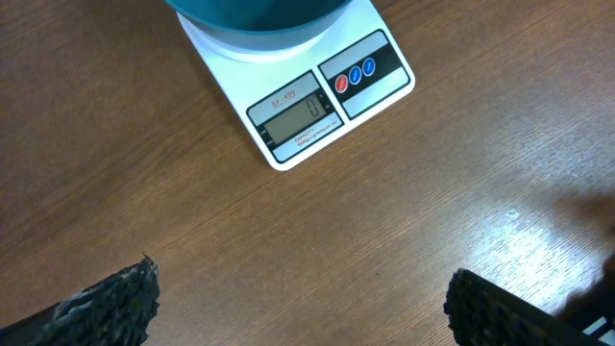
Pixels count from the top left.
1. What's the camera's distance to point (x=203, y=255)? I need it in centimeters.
Maybe 27.7cm.
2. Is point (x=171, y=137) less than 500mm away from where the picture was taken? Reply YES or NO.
YES
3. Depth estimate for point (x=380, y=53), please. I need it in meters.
Looks like 0.276m.
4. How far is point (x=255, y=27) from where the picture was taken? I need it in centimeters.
Maybe 26.5cm.
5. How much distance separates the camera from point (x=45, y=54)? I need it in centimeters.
28.1cm from the camera.
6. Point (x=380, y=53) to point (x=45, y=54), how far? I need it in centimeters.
Close to 30.3cm.
